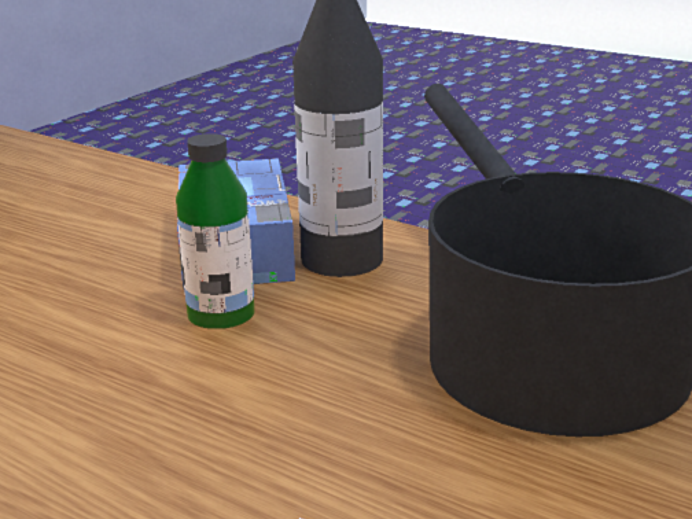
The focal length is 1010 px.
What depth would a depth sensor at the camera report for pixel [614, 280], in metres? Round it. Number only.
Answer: 0.82
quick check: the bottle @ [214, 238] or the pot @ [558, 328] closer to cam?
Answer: pot
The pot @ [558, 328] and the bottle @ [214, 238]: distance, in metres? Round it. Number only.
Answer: 0.28
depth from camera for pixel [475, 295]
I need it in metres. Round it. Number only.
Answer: 0.67
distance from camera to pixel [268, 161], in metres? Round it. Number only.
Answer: 1.01
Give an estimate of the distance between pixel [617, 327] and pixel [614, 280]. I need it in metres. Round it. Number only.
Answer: 0.19
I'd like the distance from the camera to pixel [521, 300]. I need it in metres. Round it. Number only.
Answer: 0.65
